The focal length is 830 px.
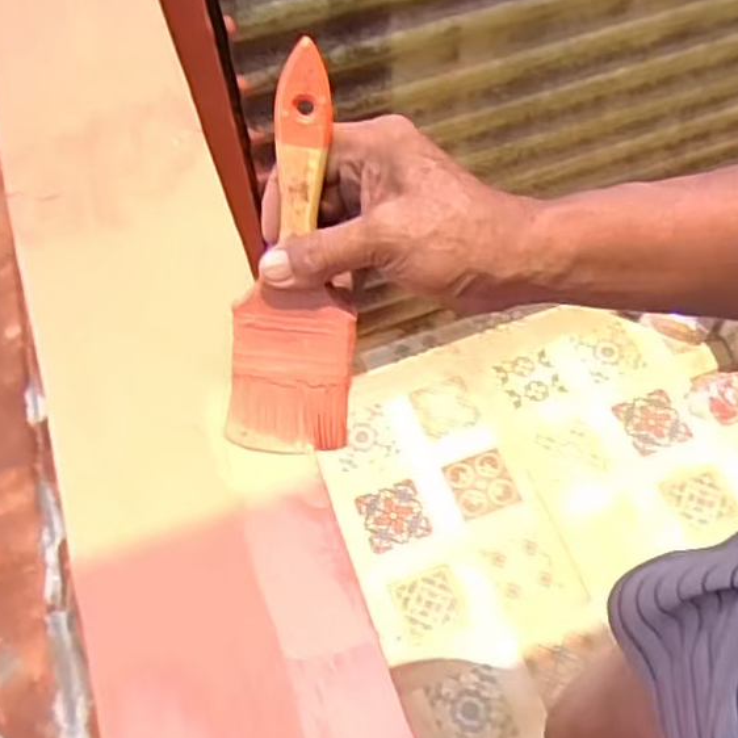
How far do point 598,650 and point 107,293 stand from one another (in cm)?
105.5

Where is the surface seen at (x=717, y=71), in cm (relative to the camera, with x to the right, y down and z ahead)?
(50.9, -43.4, 121.8)

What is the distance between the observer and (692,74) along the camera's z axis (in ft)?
3.955

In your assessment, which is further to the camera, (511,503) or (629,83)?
(511,503)

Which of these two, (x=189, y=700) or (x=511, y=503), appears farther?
(x=511, y=503)

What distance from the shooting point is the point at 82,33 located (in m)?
0.608

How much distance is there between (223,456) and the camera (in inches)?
17.50

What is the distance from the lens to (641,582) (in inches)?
18.74

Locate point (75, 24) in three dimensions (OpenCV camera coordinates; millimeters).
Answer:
(-218, -256, 611)

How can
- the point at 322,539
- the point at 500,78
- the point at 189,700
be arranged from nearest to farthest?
the point at 189,700 < the point at 322,539 < the point at 500,78

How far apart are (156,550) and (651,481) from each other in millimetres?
1191

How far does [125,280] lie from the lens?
0.514 metres

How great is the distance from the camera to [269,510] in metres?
0.424

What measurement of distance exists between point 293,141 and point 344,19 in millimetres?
623

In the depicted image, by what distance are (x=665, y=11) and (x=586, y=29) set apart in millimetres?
112

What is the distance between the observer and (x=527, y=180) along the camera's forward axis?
4.122 feet

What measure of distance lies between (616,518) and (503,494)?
191 mm

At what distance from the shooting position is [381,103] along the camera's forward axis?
104.2 cm

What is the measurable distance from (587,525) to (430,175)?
1.135 meters

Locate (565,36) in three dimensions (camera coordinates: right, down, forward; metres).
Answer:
(0.253, -0.429, 1.071)

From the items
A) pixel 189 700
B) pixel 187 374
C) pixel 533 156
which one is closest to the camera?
pixel 189 700

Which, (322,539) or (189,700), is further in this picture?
(322,539)

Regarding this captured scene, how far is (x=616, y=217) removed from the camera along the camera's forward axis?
1.264 ft
